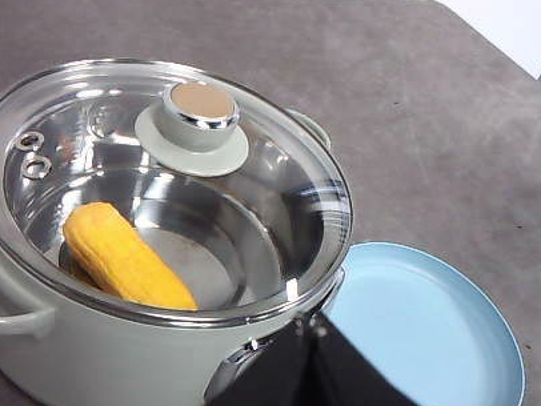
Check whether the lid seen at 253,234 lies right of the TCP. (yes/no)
no
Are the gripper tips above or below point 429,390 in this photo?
above
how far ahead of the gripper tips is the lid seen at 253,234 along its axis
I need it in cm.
~33.5 cm
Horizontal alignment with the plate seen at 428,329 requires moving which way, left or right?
right
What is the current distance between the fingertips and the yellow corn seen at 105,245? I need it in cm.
~28.2 cm
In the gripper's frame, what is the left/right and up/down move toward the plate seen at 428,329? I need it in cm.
right: 10.6 cm and down: 21.9 cm
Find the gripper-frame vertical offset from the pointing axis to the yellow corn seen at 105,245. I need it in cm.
down: 8.4 cm
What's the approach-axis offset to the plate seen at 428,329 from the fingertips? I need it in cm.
~35.6 cm
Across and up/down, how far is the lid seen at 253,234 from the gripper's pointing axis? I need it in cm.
left: 4.6 cm and down: 11.8 cm
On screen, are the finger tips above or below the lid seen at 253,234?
below
